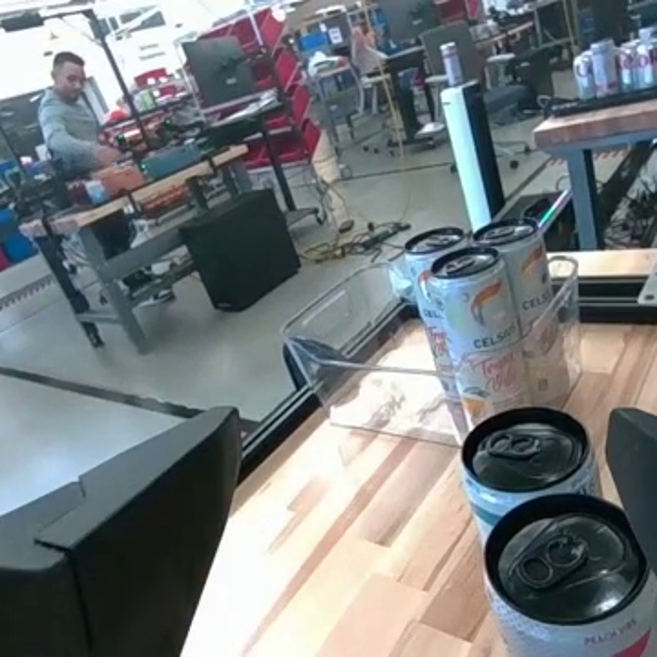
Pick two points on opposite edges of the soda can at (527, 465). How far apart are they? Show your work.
Real span ≈ 5.3 cm
Edges: (465, 486), (588, 445)
Span in pixels = √((588 - 465)² + (486 - 445)²) = 130 px
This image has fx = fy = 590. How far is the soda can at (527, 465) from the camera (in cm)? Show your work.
Depth = focal length × real span / span in pixels = 590 × 5.3 / 130 = 24.1 cm
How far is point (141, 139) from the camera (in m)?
3.848
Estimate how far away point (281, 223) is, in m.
3.664
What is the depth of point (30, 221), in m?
3.392
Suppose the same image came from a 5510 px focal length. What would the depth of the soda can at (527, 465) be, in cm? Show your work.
Depth = focal length × real span / span in pixels = 5510 × 5.3 / 130 = 224.6 cm
